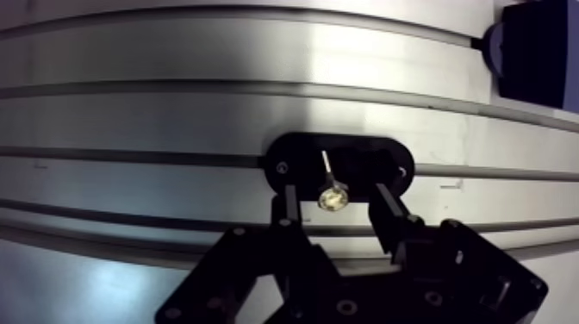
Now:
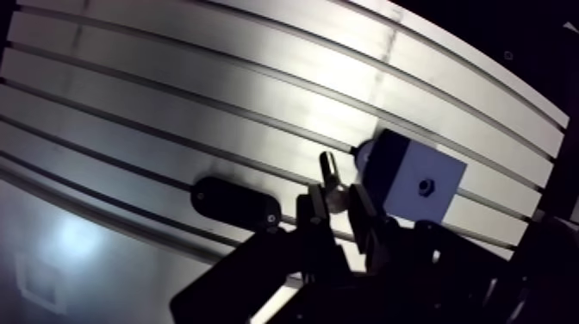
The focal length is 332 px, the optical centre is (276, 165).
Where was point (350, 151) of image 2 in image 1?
[471, 45]
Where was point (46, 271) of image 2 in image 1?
out of view
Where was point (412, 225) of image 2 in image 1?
[563, 134]
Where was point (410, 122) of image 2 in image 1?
out of view
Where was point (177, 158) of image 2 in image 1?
[227, 116]
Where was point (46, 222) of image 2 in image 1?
[53, 278]
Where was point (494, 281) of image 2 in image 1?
on the gripper
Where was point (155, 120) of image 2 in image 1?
[174, 66]
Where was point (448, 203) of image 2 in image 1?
out of view
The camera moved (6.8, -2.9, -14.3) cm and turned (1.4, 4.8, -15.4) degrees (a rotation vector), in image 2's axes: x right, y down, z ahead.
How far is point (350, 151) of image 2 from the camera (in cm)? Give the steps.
In image 1: (471, 45)
Lens distortion: too large to triangulate
Depth ≈ 36.9 cm
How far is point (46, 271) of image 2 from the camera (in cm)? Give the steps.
In image 1: out of view, so can't triangulate
Depth ≈ 37.7 cm
